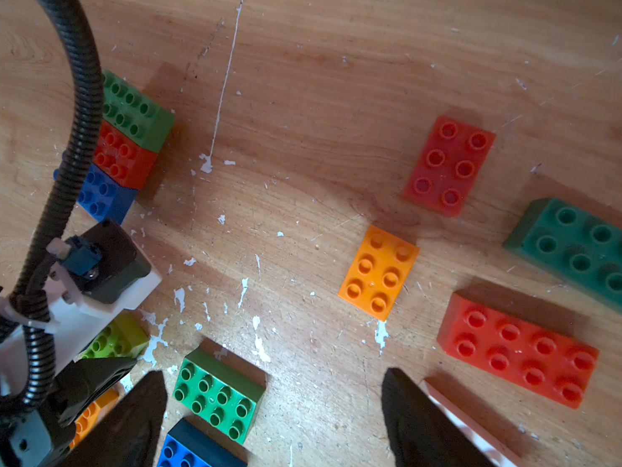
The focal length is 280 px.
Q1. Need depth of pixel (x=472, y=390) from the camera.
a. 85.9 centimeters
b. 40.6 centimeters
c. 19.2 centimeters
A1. c. 19.2 centimeters

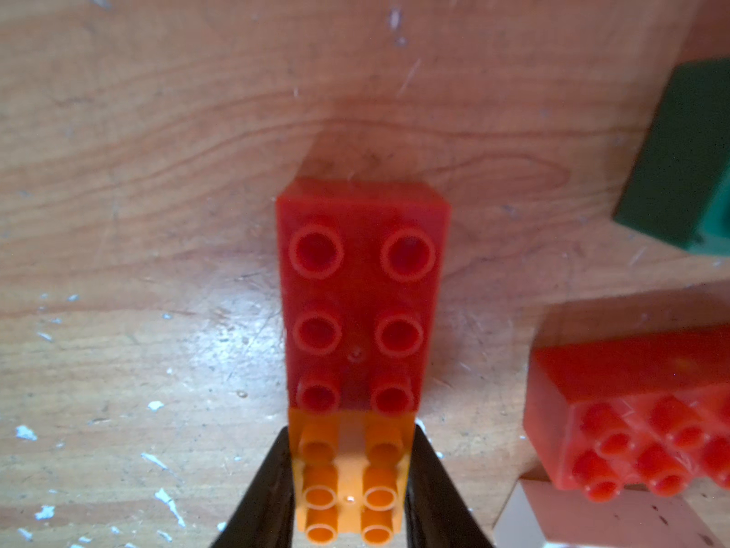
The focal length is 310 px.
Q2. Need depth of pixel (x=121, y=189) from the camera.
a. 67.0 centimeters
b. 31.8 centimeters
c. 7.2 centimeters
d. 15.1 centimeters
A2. c. 7.2 centimeters

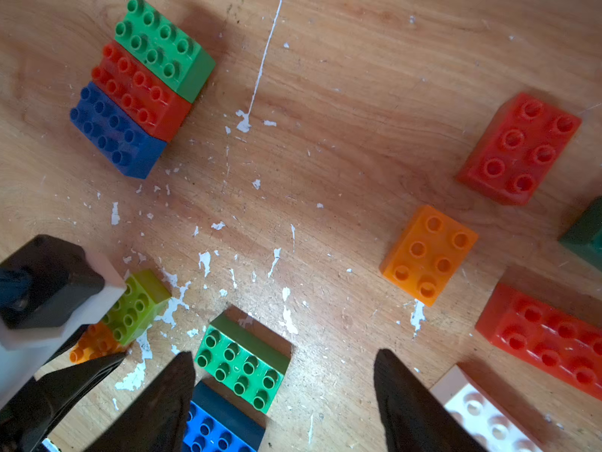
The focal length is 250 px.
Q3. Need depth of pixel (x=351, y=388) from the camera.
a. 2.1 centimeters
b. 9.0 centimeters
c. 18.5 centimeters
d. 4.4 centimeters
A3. c. 18.5 centimeters

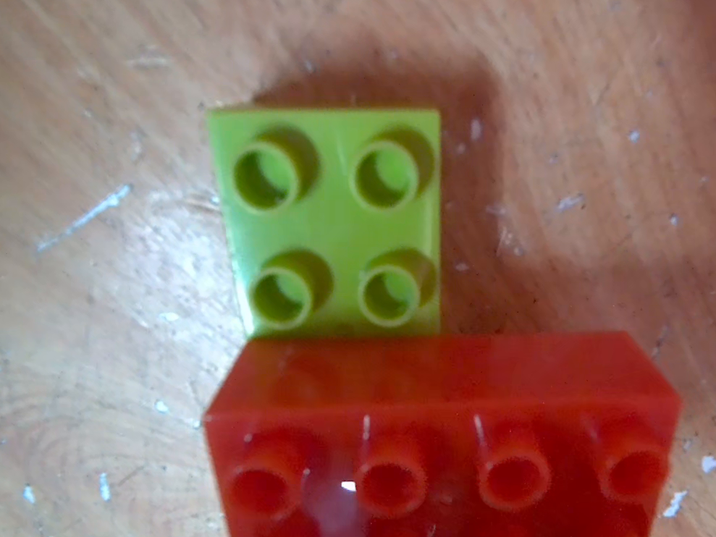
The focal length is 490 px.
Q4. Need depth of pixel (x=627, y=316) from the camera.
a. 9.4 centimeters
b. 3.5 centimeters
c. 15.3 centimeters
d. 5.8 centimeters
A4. a. 9.4 centimeters

